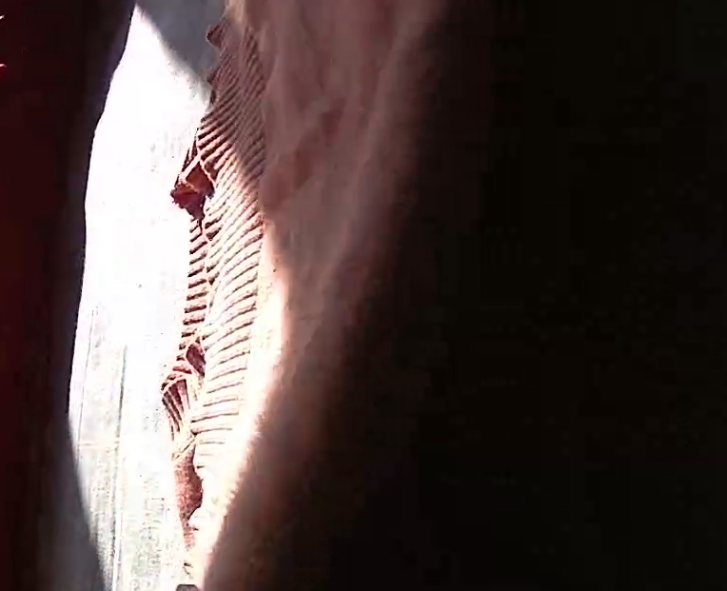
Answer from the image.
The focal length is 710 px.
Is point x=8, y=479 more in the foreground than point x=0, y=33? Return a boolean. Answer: true
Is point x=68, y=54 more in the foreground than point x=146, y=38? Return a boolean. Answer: false
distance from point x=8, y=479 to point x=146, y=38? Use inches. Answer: Best guess: 19.6 inches.
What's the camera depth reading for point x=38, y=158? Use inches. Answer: I'd estimate 31.3 inches.
